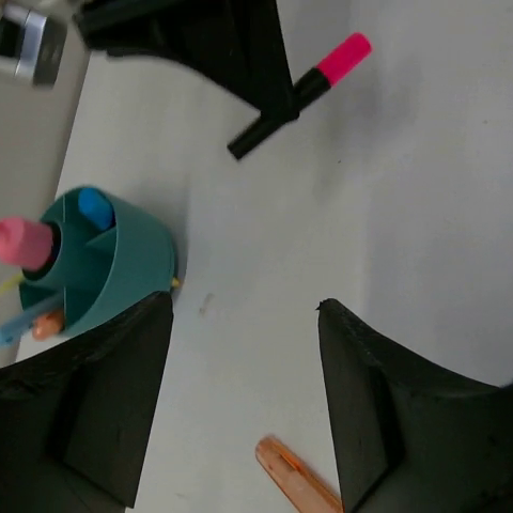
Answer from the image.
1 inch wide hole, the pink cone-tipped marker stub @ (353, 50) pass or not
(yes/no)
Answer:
Yes.
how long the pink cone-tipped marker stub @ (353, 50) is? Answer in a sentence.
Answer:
Measured along its longest side, the pink cone-tipped marker stub @ (353, 50) is about 1.3 inches.
